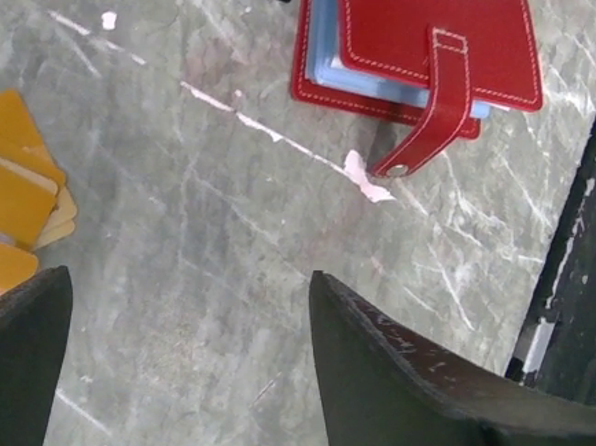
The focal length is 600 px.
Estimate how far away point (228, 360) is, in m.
0.256
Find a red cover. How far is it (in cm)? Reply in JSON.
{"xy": [434, 22], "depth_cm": 24.8}
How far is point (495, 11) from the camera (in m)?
0.266
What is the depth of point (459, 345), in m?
0.298
